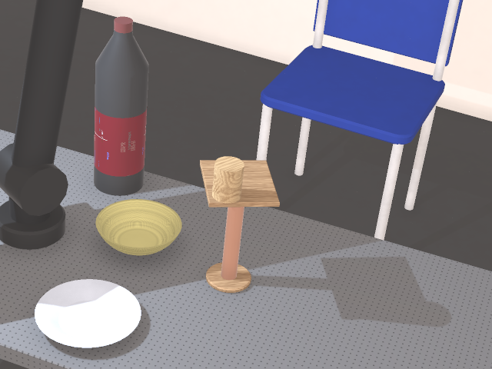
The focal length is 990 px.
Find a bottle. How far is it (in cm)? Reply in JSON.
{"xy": [121, 113], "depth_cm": 164.5}
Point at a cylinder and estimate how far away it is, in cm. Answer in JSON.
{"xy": [227, 179], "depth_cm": 139.1}
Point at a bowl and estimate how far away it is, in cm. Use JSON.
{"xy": [138, 226], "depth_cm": 165.4}
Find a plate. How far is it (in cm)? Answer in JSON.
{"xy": [88, 313], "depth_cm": 146.0}
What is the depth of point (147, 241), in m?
1.624
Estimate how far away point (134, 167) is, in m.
1.714
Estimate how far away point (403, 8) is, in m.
2.869
